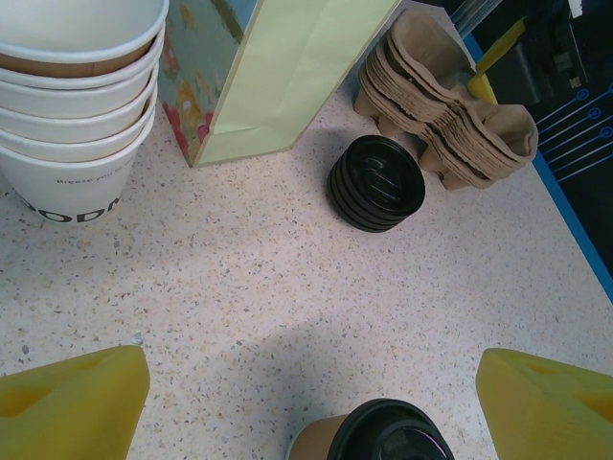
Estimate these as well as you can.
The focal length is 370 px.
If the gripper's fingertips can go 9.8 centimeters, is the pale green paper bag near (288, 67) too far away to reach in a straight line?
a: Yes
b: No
a
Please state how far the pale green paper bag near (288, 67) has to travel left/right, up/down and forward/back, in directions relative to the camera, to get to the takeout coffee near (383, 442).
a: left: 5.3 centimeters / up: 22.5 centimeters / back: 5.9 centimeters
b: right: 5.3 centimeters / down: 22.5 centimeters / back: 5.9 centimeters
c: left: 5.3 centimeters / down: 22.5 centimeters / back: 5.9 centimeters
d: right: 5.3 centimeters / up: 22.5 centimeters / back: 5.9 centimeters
b
